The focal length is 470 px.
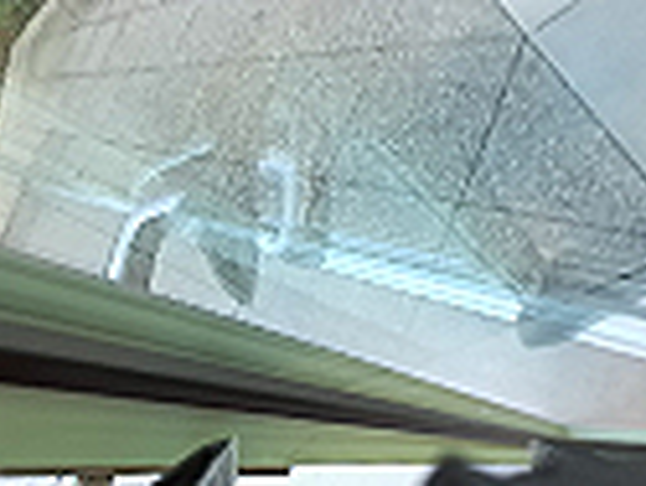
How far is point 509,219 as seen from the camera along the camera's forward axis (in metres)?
1.089

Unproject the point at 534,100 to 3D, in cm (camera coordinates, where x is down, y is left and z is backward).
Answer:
(-34.2, -50.9, -112.8)

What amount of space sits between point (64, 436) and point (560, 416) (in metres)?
1.233

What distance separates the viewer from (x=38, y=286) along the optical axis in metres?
0.205

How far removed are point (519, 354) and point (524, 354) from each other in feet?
0.039

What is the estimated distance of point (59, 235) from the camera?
0.998 feet

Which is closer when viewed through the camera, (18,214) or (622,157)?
(18,214)

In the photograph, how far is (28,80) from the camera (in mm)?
337

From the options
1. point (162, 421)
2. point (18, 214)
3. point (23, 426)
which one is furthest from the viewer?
point (18, 214)

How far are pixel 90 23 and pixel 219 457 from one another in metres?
0.363

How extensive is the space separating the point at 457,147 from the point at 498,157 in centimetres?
10.2

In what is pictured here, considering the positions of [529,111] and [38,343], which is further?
[529,111]

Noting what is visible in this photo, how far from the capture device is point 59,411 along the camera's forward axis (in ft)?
0.628

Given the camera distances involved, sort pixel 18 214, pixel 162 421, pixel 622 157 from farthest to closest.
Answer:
pixel 622 157, pixel 18 214, pixel 162 421

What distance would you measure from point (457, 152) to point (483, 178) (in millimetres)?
94

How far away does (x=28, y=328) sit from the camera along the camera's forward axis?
0.192 meters

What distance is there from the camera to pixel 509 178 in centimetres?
112.4

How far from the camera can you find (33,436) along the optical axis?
0.187 metres

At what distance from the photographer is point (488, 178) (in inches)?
44.85

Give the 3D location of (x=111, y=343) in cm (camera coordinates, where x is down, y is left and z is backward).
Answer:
(4.7, 9.8, -21.6)

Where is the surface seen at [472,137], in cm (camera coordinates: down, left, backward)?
(-26.5, -37.4, -117.1)

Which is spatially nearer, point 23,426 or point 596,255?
point 23,426

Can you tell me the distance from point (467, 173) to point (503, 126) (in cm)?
14.3
